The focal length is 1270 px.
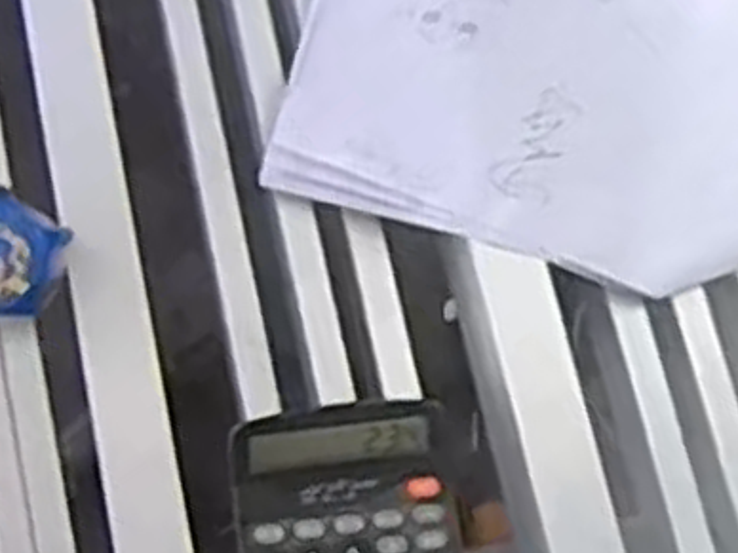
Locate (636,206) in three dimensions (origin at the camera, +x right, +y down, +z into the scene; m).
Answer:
(0.152, -0.040, 0.752)

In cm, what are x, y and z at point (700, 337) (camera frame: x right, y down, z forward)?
(19.2, 3.6, 77.1)

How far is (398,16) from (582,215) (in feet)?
0.519

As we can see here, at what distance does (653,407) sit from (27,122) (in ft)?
1.333

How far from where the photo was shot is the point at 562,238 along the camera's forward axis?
743 millimetres

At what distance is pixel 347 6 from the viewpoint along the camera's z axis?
756mm

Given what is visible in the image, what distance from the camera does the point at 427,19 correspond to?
758 millimetres

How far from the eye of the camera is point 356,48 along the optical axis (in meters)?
0.747

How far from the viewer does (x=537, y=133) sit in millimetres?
753

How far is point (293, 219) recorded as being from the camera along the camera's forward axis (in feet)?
2.421

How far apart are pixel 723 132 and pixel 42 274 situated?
1.322ft

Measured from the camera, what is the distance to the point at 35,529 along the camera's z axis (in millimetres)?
694

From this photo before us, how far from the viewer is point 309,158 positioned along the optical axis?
0.729 m

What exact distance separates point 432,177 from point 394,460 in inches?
6.53

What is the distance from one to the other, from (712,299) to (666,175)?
0.257ft

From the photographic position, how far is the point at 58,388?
69.6 cm

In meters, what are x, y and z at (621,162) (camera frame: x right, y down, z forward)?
(0.144, -0.066, 0.757)

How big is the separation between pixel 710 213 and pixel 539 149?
105 mm

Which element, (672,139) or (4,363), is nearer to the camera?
(4,363)
